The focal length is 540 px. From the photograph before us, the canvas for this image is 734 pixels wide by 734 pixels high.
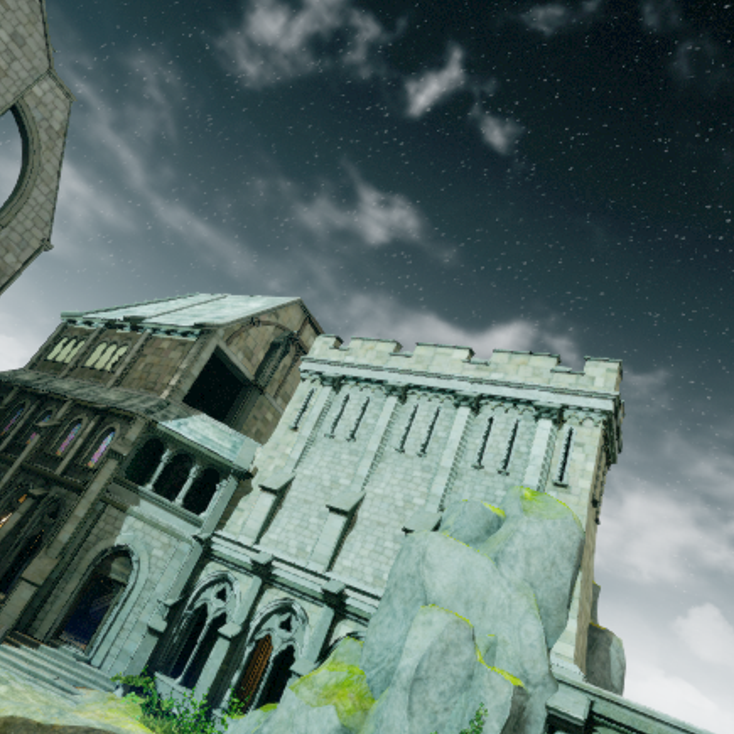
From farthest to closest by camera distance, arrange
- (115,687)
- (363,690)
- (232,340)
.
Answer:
(232,340) → (115,687) → (363,690)

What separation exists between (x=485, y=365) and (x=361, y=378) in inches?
218

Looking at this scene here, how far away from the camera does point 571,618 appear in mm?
16297

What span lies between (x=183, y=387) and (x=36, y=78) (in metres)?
15.0

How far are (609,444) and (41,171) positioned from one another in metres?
26.5

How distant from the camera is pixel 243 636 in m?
19.4

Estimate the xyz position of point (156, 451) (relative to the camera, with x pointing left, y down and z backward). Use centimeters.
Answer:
(1067, 420, -2692)

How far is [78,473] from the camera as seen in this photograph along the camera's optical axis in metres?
22.4

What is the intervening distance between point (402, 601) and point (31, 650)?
12.8 m

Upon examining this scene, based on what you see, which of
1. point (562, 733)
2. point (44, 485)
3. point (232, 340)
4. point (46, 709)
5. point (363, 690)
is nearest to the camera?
point (46, 709)

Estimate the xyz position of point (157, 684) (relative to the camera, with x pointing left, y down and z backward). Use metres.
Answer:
(7.51, 11.28, -19.50)

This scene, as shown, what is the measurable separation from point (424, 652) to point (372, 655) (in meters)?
3.07

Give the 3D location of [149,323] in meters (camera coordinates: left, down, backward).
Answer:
(11.91, -2.44, -28.79)

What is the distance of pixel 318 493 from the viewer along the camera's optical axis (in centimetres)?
2194

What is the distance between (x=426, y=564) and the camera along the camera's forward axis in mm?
16702

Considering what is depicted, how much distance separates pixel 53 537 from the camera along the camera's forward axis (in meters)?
20.1

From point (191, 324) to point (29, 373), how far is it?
429 inches

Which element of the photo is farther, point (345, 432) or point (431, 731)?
point (345, 432)

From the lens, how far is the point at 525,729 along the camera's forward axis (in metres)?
14.0

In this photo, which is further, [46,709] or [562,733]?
[562,733]

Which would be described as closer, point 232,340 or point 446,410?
point 446,410

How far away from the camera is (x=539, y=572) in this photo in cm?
1651

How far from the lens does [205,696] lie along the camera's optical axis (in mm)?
17040
